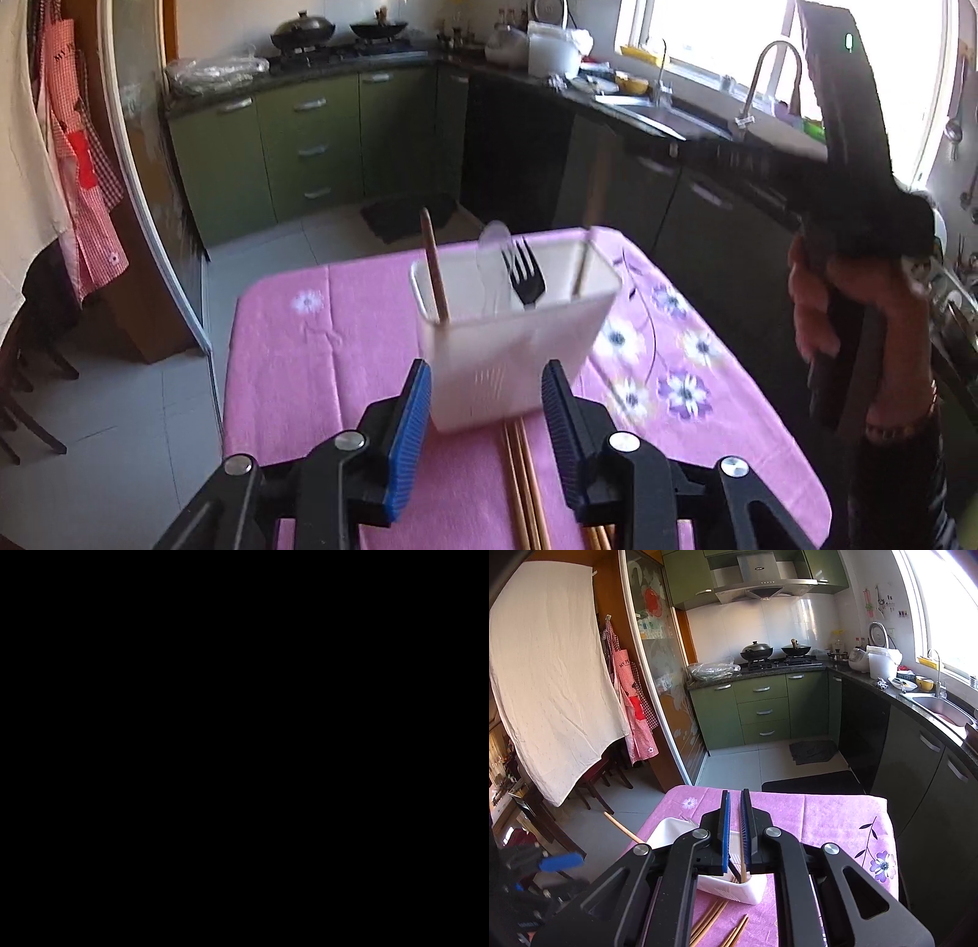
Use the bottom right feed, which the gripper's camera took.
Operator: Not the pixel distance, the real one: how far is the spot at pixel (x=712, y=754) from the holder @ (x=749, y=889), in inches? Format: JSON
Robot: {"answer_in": 73.8}
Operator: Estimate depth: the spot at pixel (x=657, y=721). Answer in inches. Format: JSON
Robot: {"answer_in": 46.1}
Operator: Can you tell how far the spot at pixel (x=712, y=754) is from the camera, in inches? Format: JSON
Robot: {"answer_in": 79.4}
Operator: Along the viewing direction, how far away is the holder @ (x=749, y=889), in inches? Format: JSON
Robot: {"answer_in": 6.3}
